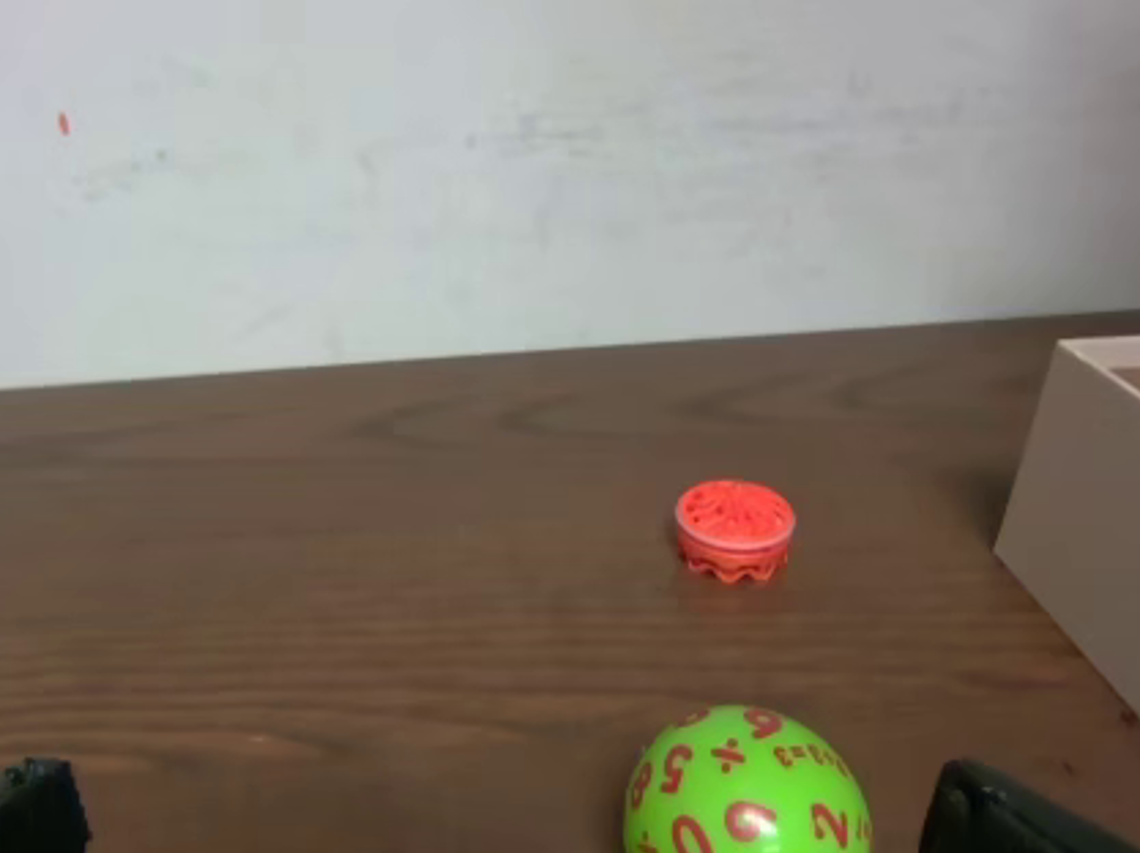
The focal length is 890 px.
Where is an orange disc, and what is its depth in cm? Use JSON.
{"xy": [734, 515], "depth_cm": 39.1}
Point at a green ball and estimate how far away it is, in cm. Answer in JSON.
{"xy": [744, 796], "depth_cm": 21.7}
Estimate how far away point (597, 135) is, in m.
0.54
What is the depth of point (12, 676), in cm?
35.9
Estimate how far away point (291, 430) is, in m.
0.53
